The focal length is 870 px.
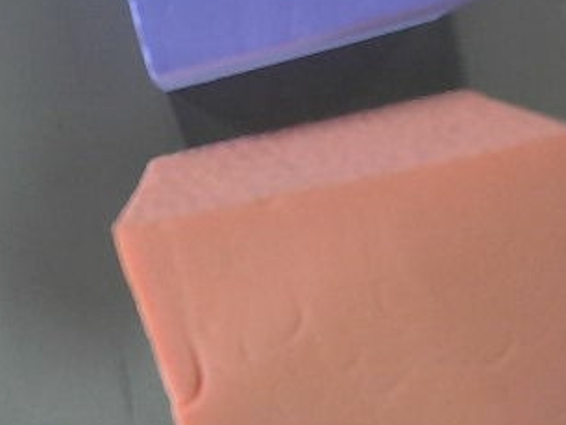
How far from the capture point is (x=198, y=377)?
0.379 ft

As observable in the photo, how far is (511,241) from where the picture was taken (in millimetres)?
115

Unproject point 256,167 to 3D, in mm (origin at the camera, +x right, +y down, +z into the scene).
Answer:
(-4, -7, 136)

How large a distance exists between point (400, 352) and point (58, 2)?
11.9 cm

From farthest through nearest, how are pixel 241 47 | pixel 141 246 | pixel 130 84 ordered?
pixel 130 84, pixel 241 47, pixel 141 246

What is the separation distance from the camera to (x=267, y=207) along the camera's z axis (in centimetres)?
11.2

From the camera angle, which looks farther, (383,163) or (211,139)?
(211,139)

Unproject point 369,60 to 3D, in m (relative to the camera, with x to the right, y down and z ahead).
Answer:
(0.020, -0.035, 0.199)

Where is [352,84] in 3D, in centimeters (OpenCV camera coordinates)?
(1.6, -2.9, 19.9)

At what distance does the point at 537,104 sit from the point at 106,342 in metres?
0.115

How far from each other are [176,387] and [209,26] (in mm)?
55

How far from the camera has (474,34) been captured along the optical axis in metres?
0.201

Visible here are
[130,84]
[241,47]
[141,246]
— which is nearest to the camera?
[141,246]

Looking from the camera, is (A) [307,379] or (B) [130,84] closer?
(A) [307,379]

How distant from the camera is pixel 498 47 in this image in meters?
0.201

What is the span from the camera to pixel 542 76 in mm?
203

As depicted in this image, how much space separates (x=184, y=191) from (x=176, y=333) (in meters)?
0.022

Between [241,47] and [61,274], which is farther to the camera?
[61,274]

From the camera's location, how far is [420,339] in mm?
116

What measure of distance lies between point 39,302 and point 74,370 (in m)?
0.018

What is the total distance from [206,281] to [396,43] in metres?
0.105

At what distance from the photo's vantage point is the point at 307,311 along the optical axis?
0.114 metres

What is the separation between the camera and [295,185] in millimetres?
116
